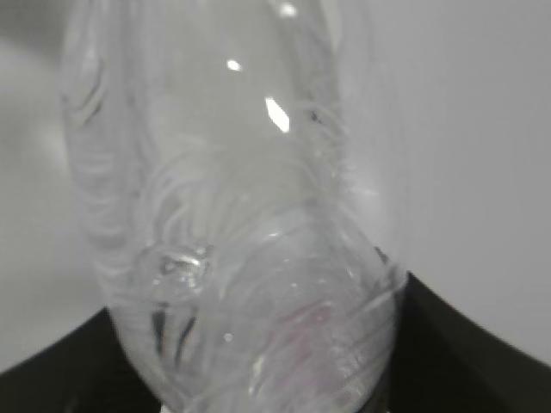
(1) Distance of the spot at pixel [427, 158] from the lens in inches? Digits only.
Solution: 12.1
(2) Please determine whether the spot at pixel [467, 247] is closer to the camera than the spot at pixel [55, 141]. Return a boolean.
Solution: false
(3) Any idea how far the spot at pixel [40, 171] is from the spot at pixel [480, 257] in inches? Digits only.
Solution: 10.5
(4) how far away is the spot at pixel [480, 257] from the camera in this shot
Report lengths in inches. Digits only.
Solution: 11.2
(5) is the camera less than 6 inches away from the spot at pixel [40, 171]
Return a boolean.
Solution: false
